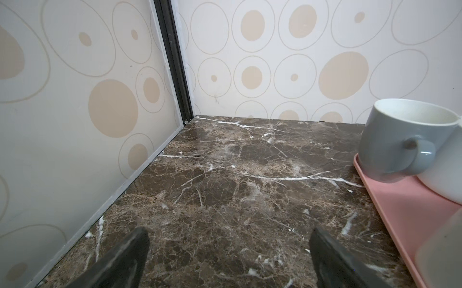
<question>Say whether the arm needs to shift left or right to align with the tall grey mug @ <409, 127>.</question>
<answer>right</answer>
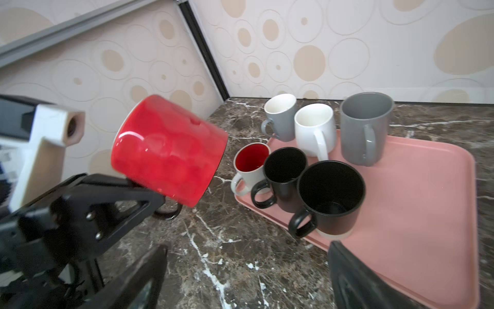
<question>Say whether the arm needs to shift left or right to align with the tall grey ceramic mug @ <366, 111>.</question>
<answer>right</answer>
